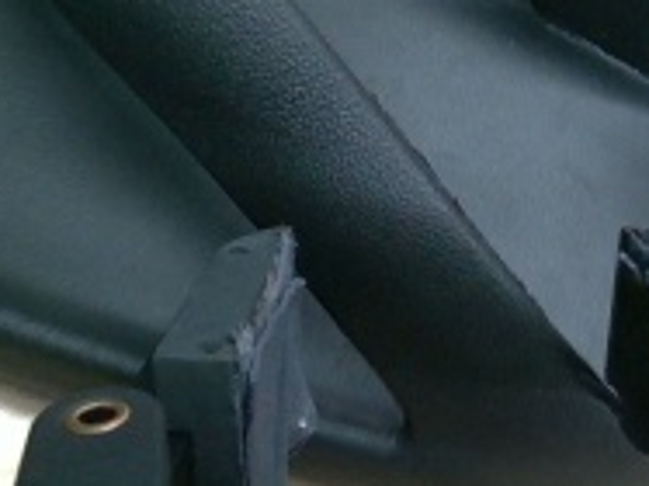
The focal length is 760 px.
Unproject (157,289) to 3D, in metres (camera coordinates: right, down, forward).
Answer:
(-0.024, 0.007, 0.114)

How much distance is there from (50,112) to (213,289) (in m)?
0.057

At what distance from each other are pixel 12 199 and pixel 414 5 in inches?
3.92

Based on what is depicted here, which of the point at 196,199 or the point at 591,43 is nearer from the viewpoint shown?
the point at 196,199

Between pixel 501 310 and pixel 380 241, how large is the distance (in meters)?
0.019

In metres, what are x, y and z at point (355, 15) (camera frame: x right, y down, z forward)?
(0.007, -0.050, 0.168)

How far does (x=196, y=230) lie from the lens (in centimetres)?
12.1

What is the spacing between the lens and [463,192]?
16.1 centimetres

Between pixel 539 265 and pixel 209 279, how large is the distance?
94mm

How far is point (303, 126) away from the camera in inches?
3.72

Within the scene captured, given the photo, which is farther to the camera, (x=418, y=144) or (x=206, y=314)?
(x=418, y=144)

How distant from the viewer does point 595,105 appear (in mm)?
175

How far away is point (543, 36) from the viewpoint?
0.582 ft

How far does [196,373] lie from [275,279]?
20 mm

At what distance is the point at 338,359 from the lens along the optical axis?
0.118m

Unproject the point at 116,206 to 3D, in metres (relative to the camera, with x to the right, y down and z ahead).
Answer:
(-0.032, -0.005, 0.119)

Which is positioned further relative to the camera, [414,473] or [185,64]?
[414,473]

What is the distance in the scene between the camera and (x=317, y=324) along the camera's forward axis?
119mm

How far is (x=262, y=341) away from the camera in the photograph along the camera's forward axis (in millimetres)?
74

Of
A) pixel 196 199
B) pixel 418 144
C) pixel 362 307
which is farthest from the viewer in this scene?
pixel 418 144

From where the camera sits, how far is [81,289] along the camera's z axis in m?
0.111

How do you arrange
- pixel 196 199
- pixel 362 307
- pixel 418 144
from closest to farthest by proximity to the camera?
pixel 362 307
pixel 196 199
pixel 418 144
